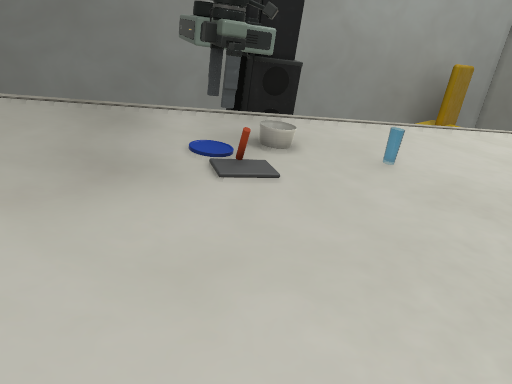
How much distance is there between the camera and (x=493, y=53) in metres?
3.456

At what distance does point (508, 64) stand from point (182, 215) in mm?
3828

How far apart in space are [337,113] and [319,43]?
57.7 centimetres

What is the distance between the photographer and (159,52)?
8.451ft

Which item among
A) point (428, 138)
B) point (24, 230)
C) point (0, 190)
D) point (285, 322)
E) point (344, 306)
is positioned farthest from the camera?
point (428, 138)

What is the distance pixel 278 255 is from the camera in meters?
0.527

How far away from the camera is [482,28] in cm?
331.3

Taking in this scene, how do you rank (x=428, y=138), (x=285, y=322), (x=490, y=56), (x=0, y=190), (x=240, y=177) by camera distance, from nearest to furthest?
(x=285, y=322) < (x=0, y=190) < (x=240, y=177) < (x=428, y=138) < (x=490, y=56)

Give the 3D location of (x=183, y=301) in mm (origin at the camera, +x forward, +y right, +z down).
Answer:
(415, -77, 116)

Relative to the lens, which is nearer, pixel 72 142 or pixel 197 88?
pixel 72 142

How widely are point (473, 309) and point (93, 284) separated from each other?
0.443 metres

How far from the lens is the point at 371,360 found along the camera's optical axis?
1.232 feet

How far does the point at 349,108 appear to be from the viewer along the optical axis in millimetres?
3212

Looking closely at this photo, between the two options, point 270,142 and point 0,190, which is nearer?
point 0,190

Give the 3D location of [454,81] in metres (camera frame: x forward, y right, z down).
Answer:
(2.947, 1.488, -0.828)

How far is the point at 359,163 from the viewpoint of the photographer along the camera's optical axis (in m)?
0.988

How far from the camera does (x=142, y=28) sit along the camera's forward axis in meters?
2.487

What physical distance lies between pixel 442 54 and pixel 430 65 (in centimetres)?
13.3

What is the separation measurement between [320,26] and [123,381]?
9.622 feet

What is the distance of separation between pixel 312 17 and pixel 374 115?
0.988 meters

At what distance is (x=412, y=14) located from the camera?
3.051 meters

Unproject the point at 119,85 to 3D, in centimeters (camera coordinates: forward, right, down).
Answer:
(257.9, -89.5, -69.8)

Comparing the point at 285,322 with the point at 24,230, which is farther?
the point at 24,230
